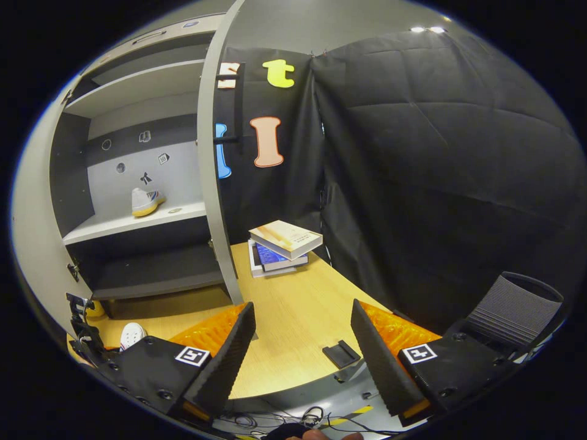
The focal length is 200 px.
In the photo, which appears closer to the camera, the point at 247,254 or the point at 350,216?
the point at 247,254

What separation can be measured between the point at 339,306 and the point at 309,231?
351mm

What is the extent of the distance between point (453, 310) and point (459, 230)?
1.318 feet

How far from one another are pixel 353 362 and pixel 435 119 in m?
0.86

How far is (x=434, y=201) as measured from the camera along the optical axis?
0.56m

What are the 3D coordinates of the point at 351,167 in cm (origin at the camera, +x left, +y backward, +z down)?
(-28.0, -88.4, -29.2)

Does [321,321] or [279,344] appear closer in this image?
[279,344]

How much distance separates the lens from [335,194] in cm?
104.5

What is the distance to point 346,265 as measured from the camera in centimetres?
106.2

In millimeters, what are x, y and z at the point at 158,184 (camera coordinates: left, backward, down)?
(480, -562, -146)

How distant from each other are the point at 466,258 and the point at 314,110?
1107mm

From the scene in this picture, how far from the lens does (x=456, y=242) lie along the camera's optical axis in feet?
1.68

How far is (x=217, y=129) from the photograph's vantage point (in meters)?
0.72

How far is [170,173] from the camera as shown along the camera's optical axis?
57.5 cm

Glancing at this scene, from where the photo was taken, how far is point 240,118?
793 mm

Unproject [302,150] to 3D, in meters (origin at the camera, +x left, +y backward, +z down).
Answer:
(-0.046, -1.018, -0.436)

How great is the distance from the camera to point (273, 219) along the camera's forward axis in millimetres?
1050

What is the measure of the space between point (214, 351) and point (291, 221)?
3.424ft

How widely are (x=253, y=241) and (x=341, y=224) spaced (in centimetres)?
49.8

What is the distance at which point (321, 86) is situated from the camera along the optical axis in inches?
33.83

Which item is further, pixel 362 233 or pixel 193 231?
pixel 362 233

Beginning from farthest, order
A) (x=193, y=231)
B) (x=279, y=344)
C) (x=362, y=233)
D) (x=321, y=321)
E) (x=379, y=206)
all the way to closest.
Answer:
(x=362, y=233), (x=379, y=206), (x=193, y=231), (x=321, y=321), (x=279, y=344)

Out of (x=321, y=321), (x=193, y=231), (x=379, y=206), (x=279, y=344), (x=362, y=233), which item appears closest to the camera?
(x=279, y=344)
